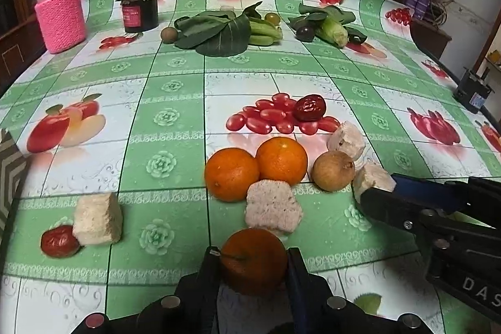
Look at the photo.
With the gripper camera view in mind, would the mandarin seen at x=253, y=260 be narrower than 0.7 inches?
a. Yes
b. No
b
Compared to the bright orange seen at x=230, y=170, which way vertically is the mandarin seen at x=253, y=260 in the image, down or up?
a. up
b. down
b
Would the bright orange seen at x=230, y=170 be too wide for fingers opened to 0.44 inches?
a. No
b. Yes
b
